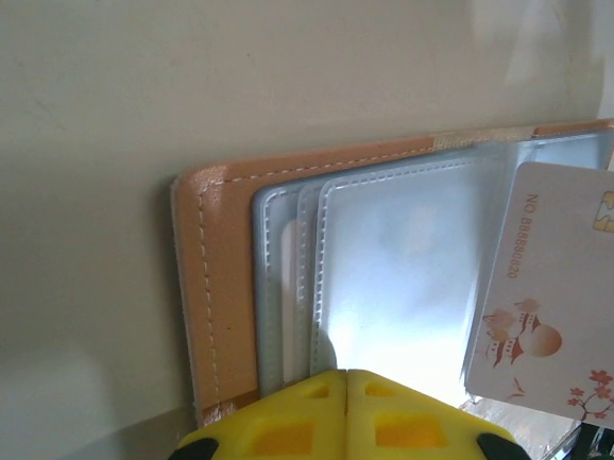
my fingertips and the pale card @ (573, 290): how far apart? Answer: 0.070 m
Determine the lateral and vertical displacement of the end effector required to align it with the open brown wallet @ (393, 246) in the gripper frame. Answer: Right: 0.010 m, then up: 0.030 m
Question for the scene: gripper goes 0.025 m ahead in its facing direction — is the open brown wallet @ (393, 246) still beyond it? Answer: No
